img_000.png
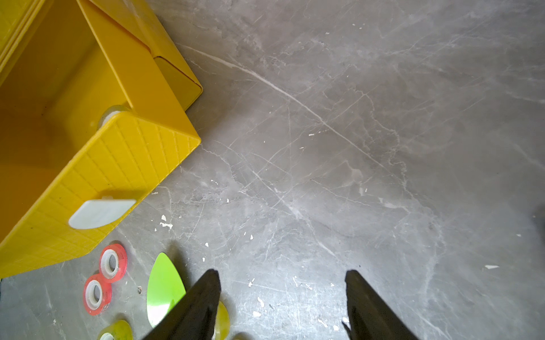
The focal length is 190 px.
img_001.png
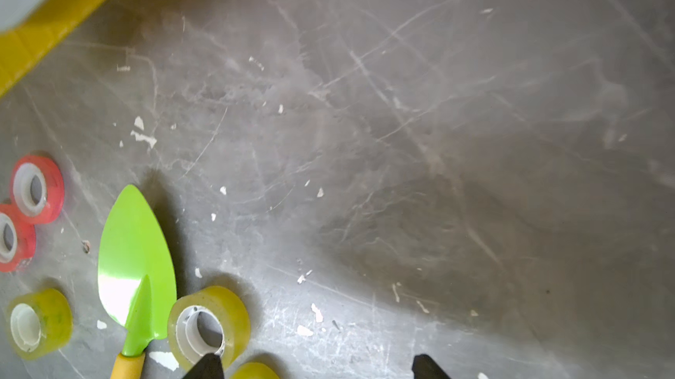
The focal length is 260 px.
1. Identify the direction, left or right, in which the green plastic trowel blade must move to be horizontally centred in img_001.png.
right
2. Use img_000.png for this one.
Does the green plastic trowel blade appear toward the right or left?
left
